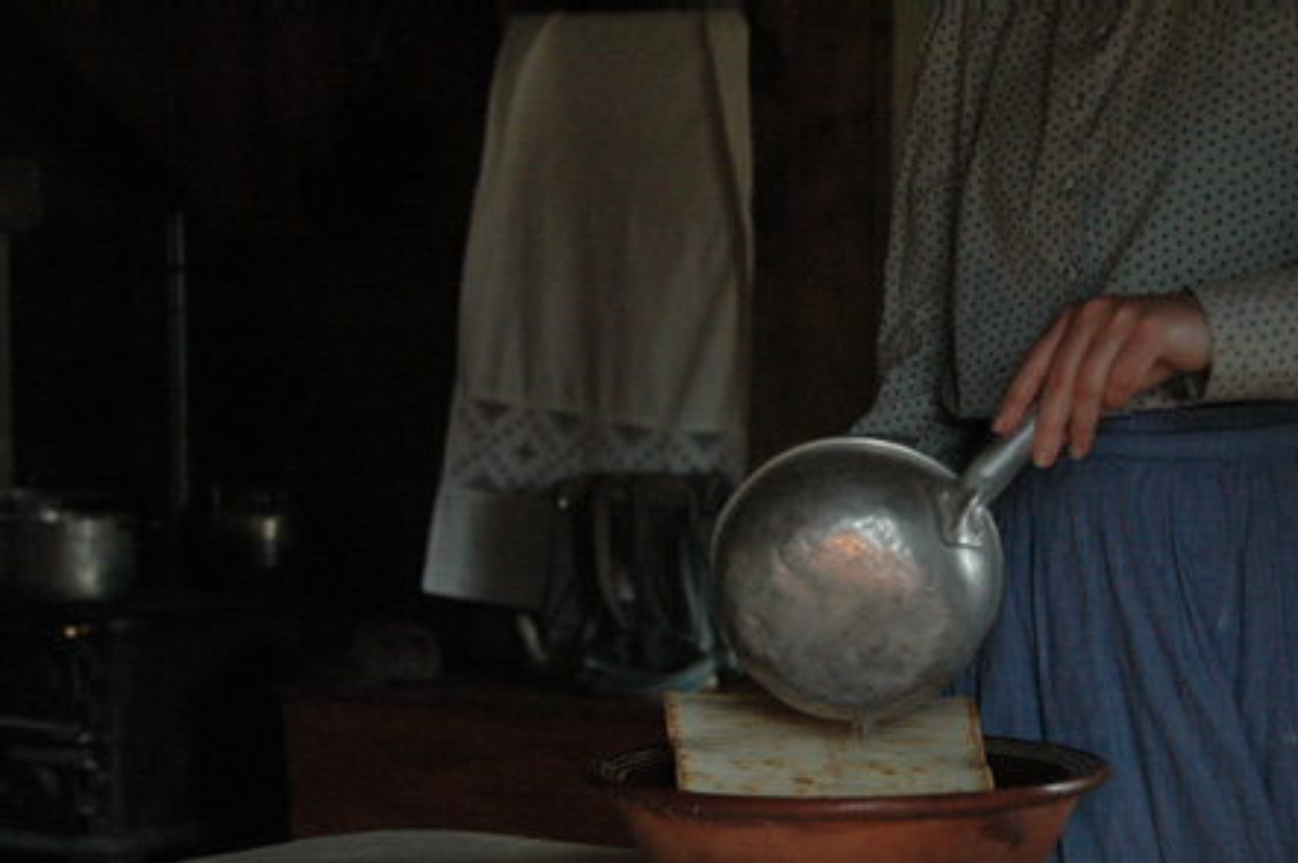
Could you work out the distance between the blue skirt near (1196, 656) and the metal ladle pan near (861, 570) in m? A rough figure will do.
0.5 metres
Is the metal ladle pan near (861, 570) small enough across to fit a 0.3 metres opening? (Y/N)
Y
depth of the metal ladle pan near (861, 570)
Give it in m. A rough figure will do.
2.0 metres
